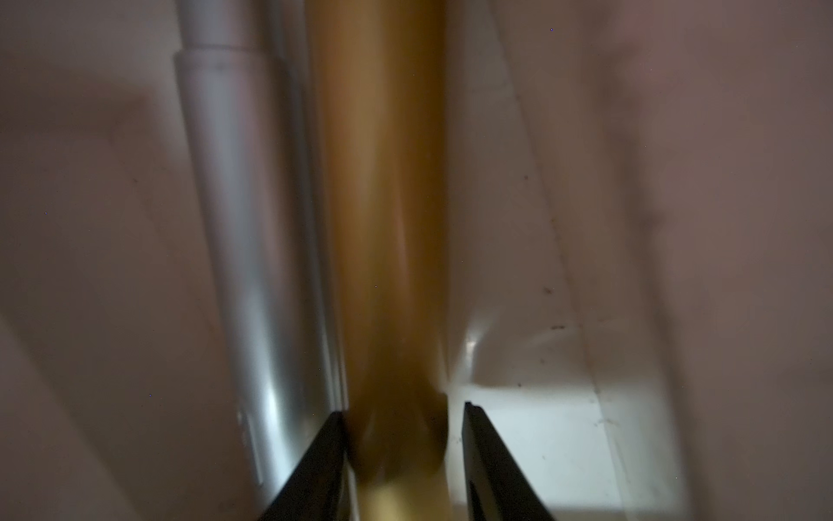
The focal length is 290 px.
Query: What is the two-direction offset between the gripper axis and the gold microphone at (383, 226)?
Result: 0.6 centimetres to the left; 6.3 centimetres up
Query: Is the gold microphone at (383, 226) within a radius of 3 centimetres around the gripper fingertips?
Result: no
